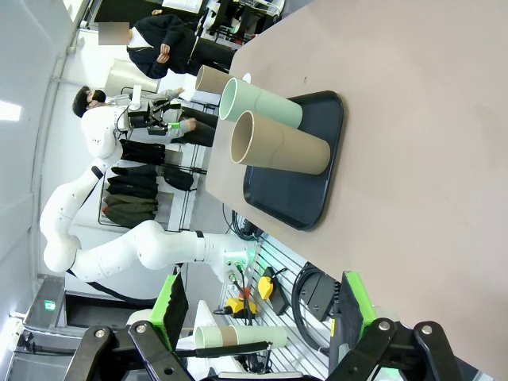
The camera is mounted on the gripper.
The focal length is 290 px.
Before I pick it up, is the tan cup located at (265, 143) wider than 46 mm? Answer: Yes
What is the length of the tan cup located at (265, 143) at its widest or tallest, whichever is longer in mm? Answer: Around 169 mm
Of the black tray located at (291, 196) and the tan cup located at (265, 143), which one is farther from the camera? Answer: The black tray
